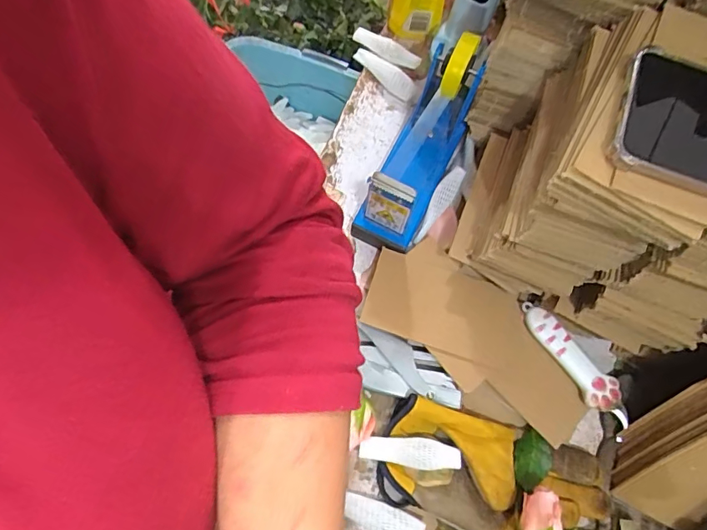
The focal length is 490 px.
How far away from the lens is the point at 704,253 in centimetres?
28.9

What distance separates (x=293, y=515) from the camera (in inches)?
6.97

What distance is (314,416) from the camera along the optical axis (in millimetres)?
200

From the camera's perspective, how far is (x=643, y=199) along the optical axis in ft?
0.894

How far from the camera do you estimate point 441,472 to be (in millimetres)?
430

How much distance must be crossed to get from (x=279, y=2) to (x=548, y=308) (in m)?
1.982

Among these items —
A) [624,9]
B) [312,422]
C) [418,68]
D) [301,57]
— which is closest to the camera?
[312,422]

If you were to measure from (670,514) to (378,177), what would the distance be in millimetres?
392

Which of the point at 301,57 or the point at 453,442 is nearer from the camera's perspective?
the point at 453,442

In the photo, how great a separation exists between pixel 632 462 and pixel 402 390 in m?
0.212

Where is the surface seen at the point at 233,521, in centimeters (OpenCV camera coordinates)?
(-4.5, 9.5, 18.1)

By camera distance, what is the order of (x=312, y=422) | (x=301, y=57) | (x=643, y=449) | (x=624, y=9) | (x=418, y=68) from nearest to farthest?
(x=312, y=422) < (x=624, y=9) < (x=643, y=449) < (x=418, y=68) < (x=301, y=57)

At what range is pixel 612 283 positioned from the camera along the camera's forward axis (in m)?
0.374

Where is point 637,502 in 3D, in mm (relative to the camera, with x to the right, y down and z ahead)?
(255, 214, 438)

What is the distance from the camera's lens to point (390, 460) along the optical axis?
43.7 cm

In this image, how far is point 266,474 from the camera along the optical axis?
18.5cm

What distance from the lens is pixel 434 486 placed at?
1.404ft

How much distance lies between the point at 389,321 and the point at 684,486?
28.2cm

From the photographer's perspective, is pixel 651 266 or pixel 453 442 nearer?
pixel 651 266

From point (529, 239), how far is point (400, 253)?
15.3 cm

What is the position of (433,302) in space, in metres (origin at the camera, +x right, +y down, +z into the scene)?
(0.078, 0.036, 0.474)

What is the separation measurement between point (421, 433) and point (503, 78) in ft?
1.103

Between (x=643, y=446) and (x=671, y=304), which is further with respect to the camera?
(x=643, y=446)
